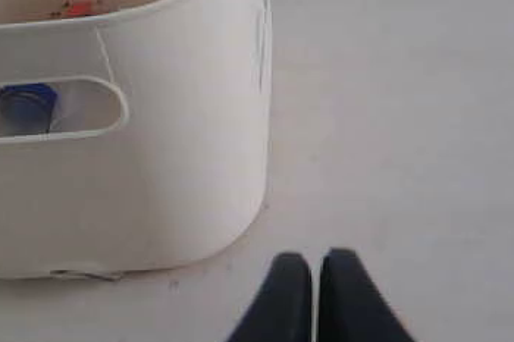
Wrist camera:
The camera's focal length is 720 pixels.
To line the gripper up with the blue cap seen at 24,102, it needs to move 16.7 centimeters to the left.
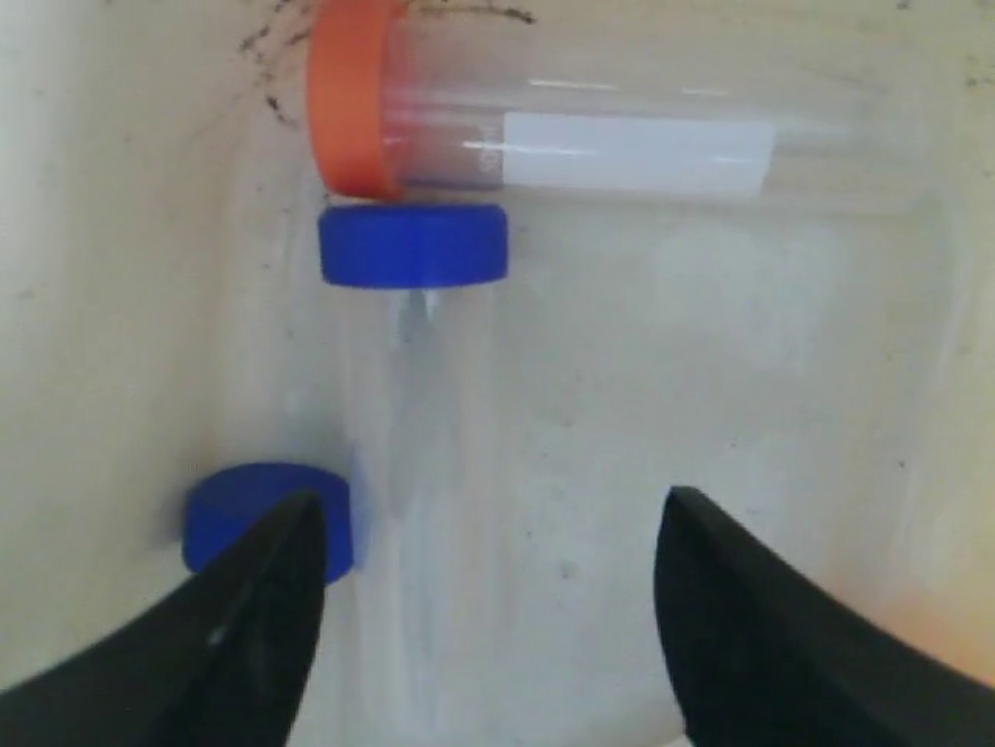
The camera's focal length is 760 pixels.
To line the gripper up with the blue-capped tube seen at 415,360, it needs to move 1.6 centimeters to the left.
